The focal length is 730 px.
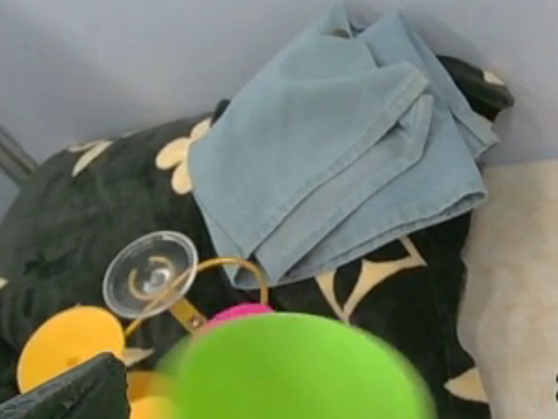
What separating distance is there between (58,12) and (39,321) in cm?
36.3

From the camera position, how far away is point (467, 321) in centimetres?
77.2

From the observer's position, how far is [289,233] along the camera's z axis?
69.6cm

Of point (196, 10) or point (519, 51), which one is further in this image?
point (196, 10)

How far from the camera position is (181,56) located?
36.06 inches

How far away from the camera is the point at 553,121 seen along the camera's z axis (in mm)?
830

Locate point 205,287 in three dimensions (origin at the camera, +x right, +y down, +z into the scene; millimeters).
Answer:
(-75, 82, 769)

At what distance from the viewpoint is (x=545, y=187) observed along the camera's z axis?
33.02 inches

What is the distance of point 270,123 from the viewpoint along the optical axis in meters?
0.74

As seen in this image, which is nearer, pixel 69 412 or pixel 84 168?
pixel 69 412

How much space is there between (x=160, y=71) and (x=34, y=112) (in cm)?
23.7

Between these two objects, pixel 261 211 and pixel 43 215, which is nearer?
pixel 261 211

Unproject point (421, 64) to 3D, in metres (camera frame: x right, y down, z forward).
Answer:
(0.143, -0.144, 0.729)

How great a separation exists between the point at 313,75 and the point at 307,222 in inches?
5.71

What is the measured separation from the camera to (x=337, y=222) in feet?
2.25

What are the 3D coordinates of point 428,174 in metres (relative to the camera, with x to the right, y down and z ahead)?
(0.142, -0.033, 0.685)

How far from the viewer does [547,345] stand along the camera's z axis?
71.2cm

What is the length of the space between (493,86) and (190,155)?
1.089 feet

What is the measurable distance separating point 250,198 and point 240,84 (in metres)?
0.25

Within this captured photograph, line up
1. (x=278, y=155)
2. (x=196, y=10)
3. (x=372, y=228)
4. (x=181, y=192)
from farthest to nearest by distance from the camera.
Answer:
(x=196, y=10) > (x=181, y=192) > (x=278, y=155) > (x=372, y=228)

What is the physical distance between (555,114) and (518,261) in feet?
0.59

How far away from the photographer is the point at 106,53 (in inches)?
37.23

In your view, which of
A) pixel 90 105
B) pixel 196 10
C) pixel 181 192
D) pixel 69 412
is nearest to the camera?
pixel 69 412
